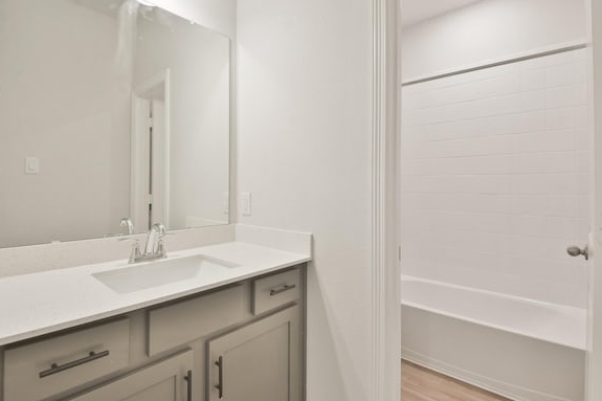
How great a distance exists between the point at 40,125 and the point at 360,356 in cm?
156

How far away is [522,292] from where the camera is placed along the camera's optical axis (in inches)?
89.9

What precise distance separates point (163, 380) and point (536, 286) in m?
2.45

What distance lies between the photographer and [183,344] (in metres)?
1.01

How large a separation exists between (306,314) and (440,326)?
1.10 metres

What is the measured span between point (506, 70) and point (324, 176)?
1.91m

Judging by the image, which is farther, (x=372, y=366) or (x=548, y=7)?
(x=548, y=7)

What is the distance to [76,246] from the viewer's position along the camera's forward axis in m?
1.24

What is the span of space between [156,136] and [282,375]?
1.25 m

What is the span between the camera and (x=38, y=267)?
114 cm

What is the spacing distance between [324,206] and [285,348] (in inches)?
25.2

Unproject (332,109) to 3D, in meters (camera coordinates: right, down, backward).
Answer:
(0.14, -0.40, -1.37)

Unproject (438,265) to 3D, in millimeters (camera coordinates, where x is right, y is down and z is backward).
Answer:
(1172, 555, -2689)

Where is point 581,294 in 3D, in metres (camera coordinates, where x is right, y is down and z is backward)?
(1.85, 0.62, -2.09)

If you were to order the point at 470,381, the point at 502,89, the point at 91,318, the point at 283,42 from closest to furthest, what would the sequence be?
the point at 91,318
the point at 283,42
the point at 470,381
the point at 502,89

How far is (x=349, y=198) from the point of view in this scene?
1.32 meters

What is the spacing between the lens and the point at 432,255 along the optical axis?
273cm

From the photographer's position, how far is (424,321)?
6.99ft

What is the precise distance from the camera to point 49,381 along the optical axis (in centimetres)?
75

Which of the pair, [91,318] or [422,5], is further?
[422,5]

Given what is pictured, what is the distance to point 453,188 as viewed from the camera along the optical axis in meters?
2.60

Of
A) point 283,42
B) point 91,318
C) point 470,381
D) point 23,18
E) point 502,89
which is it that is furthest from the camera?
point 502,89

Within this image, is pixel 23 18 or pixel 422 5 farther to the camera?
pixel 422 5
